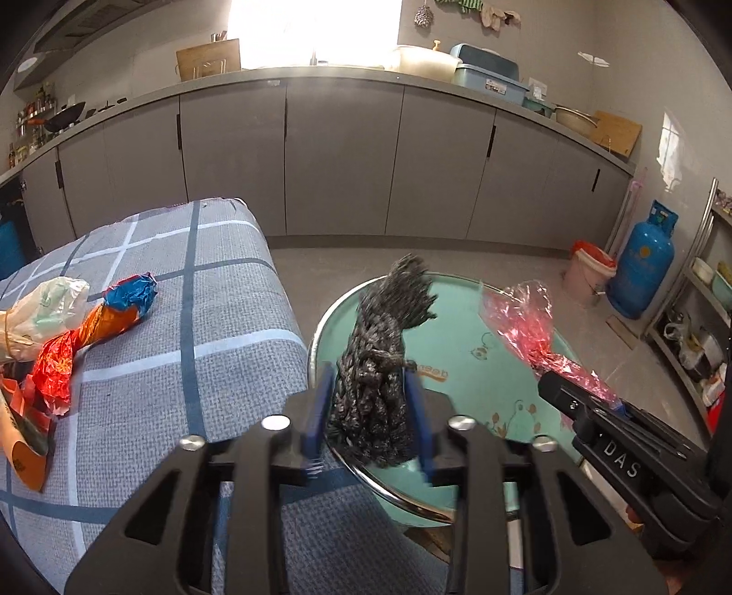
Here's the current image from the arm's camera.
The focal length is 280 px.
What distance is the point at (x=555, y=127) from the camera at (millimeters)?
922mm
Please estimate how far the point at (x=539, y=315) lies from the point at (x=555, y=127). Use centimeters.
135.0cm
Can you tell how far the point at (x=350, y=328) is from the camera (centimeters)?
21.5cm
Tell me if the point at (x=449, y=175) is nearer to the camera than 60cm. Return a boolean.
false
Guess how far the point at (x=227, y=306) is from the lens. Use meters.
0.200m
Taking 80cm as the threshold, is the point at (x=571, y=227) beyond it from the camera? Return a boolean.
true
